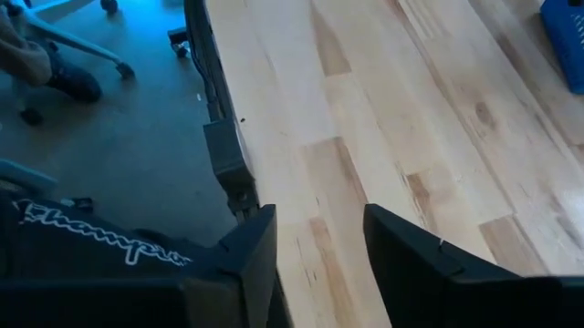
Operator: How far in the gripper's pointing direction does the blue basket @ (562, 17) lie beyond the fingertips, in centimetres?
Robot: For the fingertips to be even with the blue basket @ (562, 17), the arm must advance 27.1 cm.
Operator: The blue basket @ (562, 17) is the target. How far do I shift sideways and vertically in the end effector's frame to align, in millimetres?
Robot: In the end effector's frame, pointing the fingers straight at the blue basket @ (562, 17) calls for a shift of 286 mm to the right and 93 mm up.
